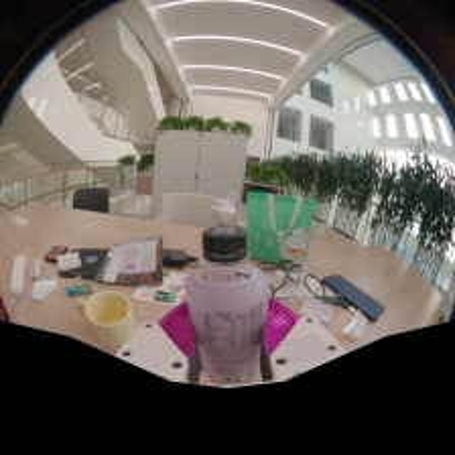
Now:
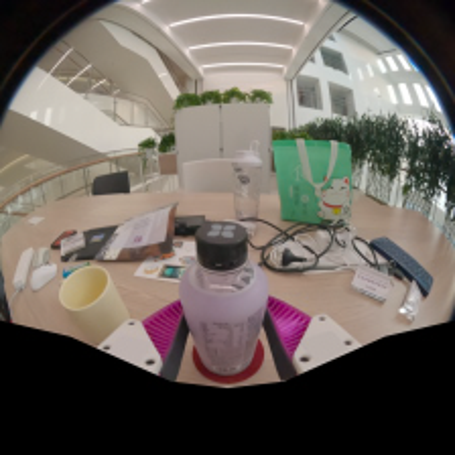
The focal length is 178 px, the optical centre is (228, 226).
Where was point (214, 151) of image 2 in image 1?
[190, 178]
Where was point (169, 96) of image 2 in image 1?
[154, 113]
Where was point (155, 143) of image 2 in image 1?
[134, 160]
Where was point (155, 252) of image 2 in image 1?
[148, 280]
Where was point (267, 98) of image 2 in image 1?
[247, 131]
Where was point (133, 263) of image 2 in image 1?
[129, 287]
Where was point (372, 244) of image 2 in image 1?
[323, 281]
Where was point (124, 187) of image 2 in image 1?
[104, 206]
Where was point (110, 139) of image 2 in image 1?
[93, 147]
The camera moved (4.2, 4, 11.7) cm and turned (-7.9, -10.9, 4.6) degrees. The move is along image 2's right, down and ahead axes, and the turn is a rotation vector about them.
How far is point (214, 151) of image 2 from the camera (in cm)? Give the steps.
Match in image 1: (190, 178)
Lens distortion: too large to triangulate
Depth ≈ 290.9 cm
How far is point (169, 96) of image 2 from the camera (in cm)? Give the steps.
Match in image 1: (154, 113)
Lens distortion: too large to triangulate
Depth ≈ 546.1 cm
